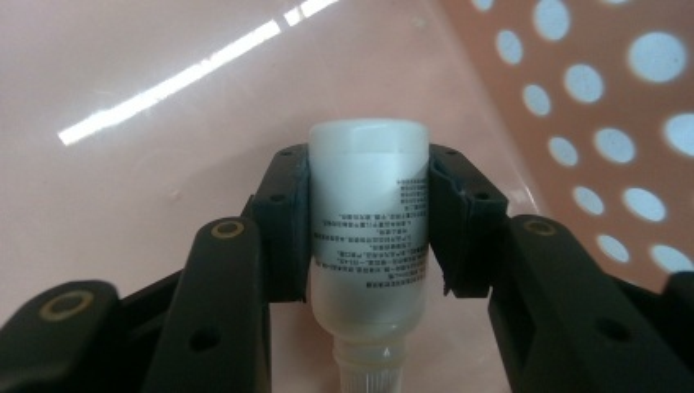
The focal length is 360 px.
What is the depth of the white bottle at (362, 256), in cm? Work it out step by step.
Physical span ≈ 2.6 cm
Endpoints: (315, 256), (426, 256)
Span in the image = 426 − 315 = 111 px
Depth = focal length × physical span ÷ span in the image = 360 × 2.6 ÷ 111 = 8.4 cm
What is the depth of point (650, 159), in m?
0.070
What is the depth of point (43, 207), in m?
0.103
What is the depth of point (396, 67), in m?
0.107
